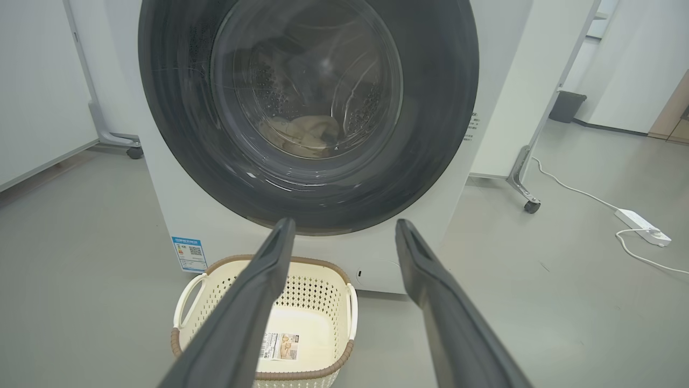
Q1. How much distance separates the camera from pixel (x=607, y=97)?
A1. 2567 mm from the camera.

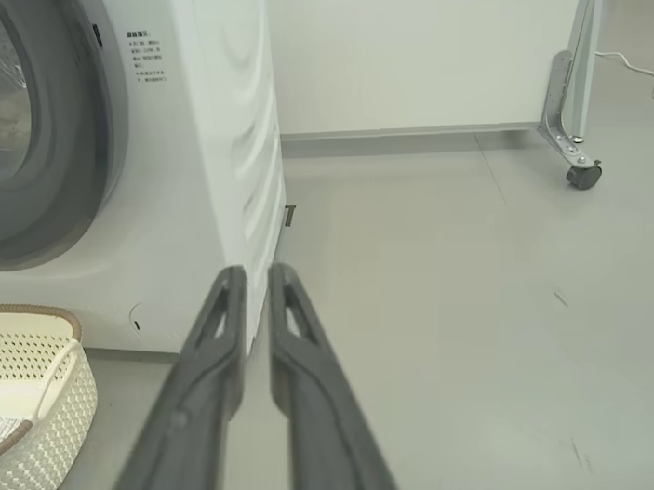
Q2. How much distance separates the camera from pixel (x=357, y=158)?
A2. 1196 mm from the camera.

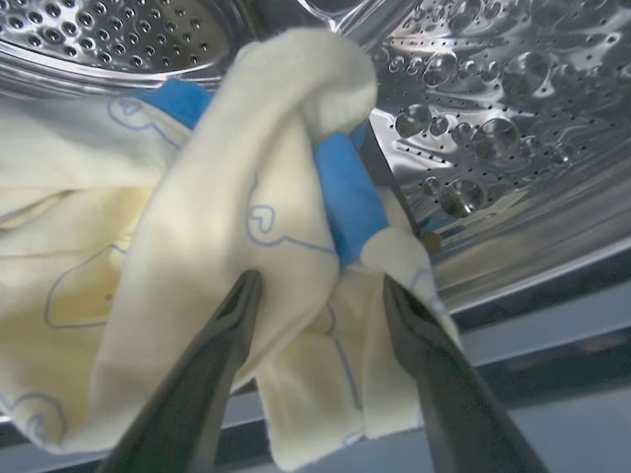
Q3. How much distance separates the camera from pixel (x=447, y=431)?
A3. 74 mm from the camera.

